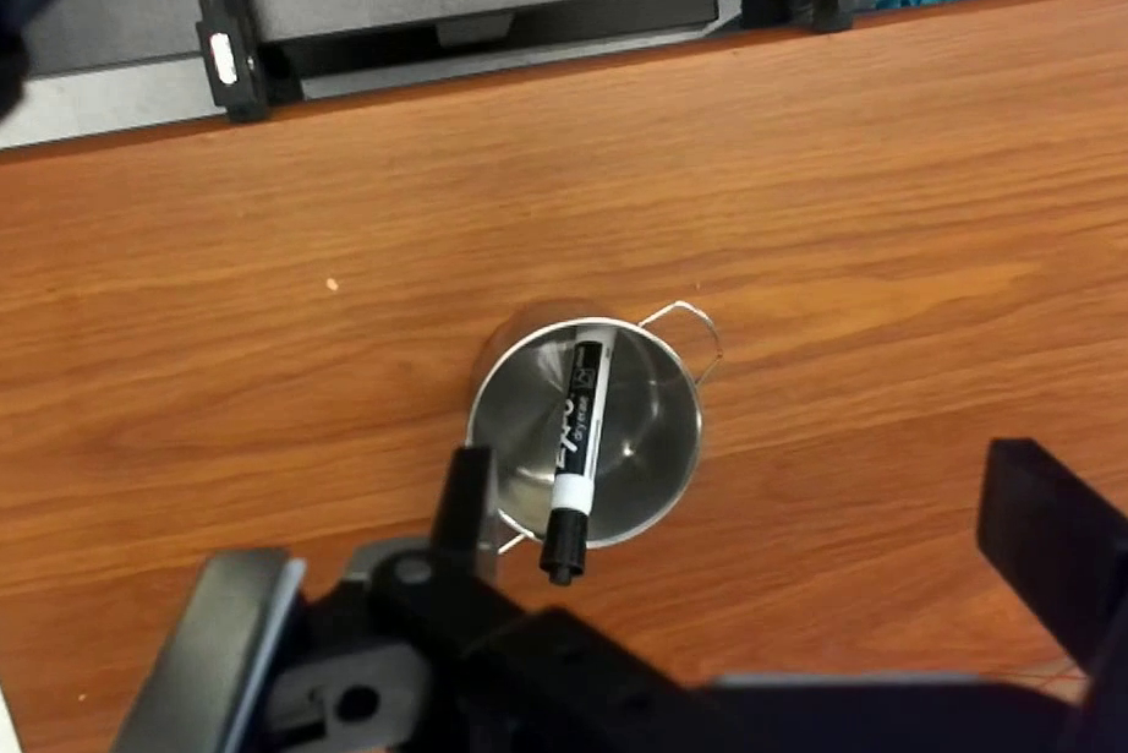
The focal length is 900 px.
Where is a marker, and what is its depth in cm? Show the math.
Pixel: (563, 562)
Edges: (559, 584), (594, 325)
Size in the image = sqrt((594 - 559)^2 + (584 - 325)^2) = 261 px
Actual size: about 11.5 cm
Depth = focal length * actual size / size in the image = 900 * 11.5 / 261 = 39.7 cm
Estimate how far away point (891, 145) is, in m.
0.422
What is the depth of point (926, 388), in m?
0.451
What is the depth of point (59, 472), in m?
0.406
